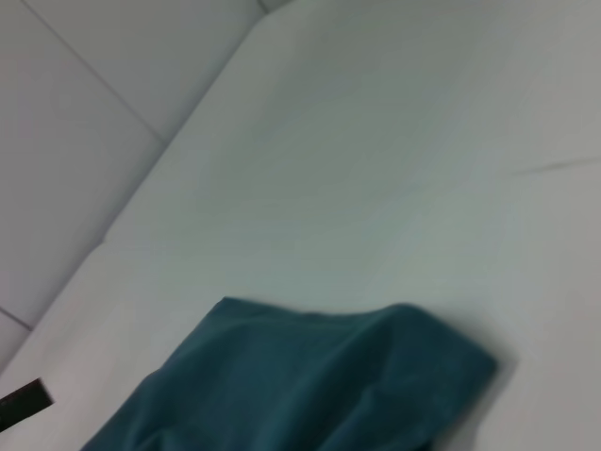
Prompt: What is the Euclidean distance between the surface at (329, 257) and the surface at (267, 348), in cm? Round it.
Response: Estimated: 9 cm.

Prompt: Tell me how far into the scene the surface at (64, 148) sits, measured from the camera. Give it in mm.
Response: I'd say 902 mm.

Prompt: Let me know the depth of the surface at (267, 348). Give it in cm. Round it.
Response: Approximately 44 cm.

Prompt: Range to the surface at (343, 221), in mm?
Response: About 508 mm from the camera.

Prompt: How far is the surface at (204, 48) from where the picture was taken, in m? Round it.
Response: Estimated at 1.09 m.

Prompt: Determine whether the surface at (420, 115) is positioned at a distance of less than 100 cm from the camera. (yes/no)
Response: yes

